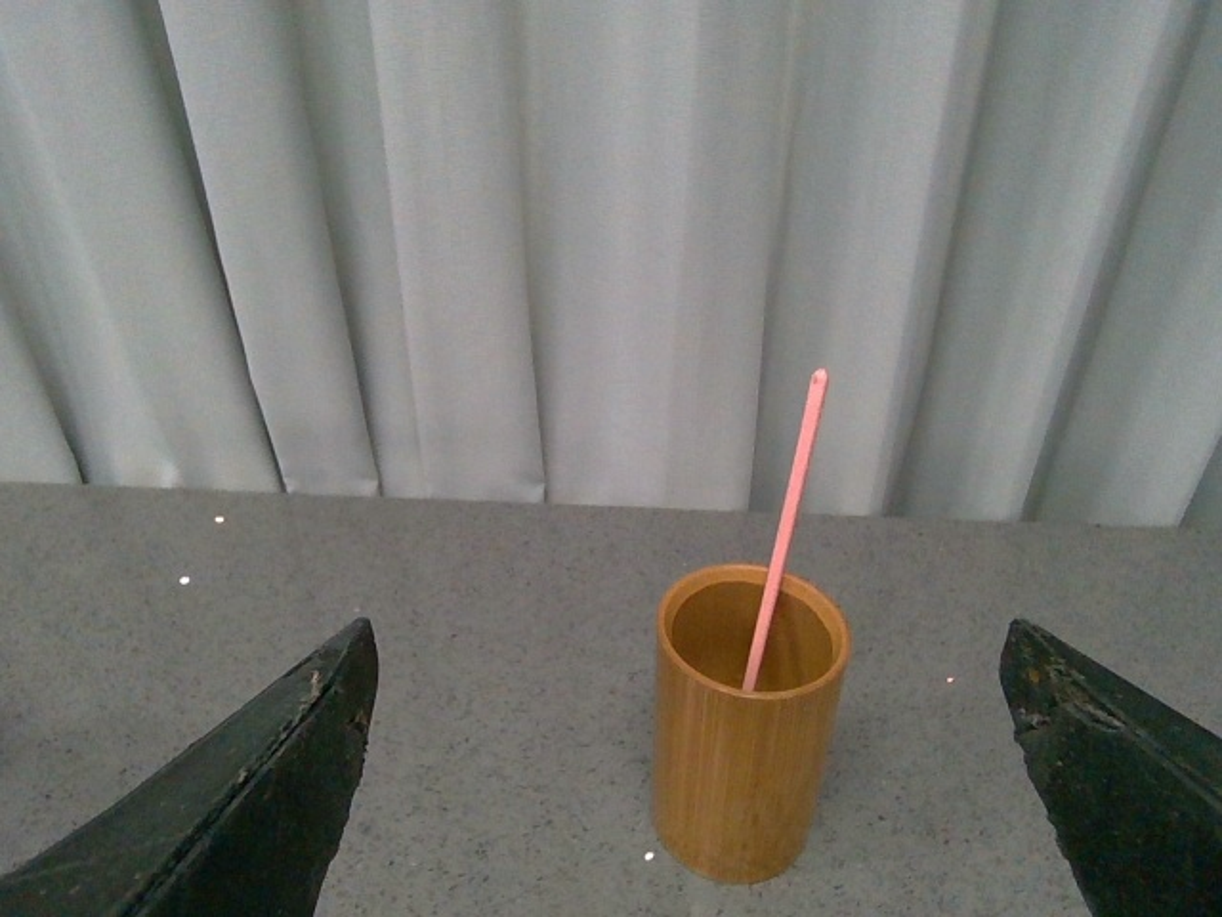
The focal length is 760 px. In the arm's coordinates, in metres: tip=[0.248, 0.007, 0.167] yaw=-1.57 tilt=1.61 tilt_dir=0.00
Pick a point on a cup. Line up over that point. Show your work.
Cup: pixel (739, 755)
Where the gripper would land: below the picture
Gap right in the picture ≈ 0.038 m
Gap up in the picture ≈ 0.143 m
Picture right, in the arm's axes = (cos(yaw), sin(yaw)) = (cos(-1.57), sin(-1.57)) = (0.001, -1.000)
Picture up, in the arm's axes = (-sin(yaw), cos(yaw)) = (1.000, 0.001)
Move = gap right × picture right + gap up × picture up = 0.038 × (0.001, -1.000) + 0.143 × (1.000, 0.001) = (0.143, -0.038) m
New position = tip + move = (0.248, 0.007) + (0.143, -0.038) = (0.391, -0.031) m
Distance to move = √(0.143² + (-0.038)²) = 0.148 m
Lined up before moving (within 0.02 m)? 0.148 ≥ 0.02, so no
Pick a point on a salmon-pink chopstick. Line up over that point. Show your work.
Salmon-pink chopstick: pixel (816, 390)
Where the gripper would land: below the picture
Gap right in the picture ≈ 0.080 m
Gap up in the picture ≈ 0.239 m
Picture right, in the arm's axes = (cos(yaw), sin(yaw)) = (cos(-1.57), sin(-1.57)) = (0.001, -1.000)
Picture up, in the arm's axes = (-sin(yaw), cos(yaw)) = (1.000, 0.001)
Move = gap right × picture right + gap up × picture up = 0.080 × (0.001, -1.000) + 0.239 × (1.000, 0.001) = (0.239, -0.080) m
New position = tip + move = (0.248, 0.007) + (0.239, -0.080) = (0.487, -0.073) m
Distance to move = √(0.239² + (-0.080)²) = 0.252 m
Lined up before moving (within 0.02 m)? 0.252 ≥ 0.02, so no
